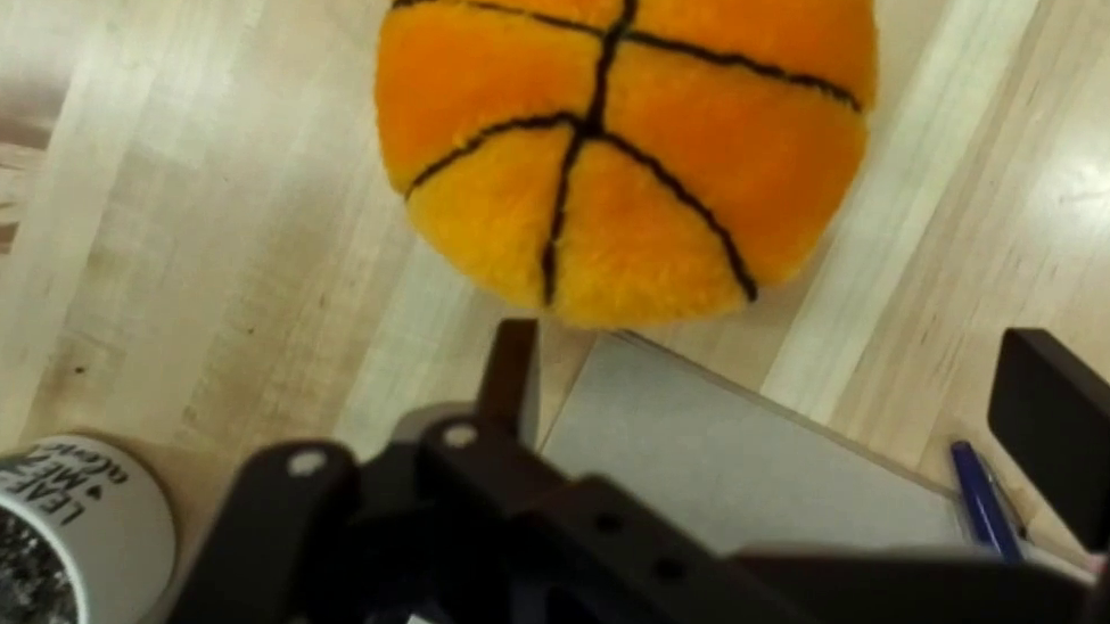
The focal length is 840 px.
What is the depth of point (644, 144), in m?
0.18
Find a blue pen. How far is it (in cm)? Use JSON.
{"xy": [984, 501], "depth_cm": 27.6}
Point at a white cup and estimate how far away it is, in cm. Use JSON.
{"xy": [108, 508], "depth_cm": 27.3}
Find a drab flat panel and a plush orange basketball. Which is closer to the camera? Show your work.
Drab flat panel: at (730, 468), depth ≈ 28.9 cm
Plush orange basketball: at (626, 91), depth ≈ 18.2 cm
Comparison: 18.2 < 28.9
Closer: plush orange basketball
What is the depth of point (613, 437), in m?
0.29
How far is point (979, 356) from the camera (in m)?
0.28
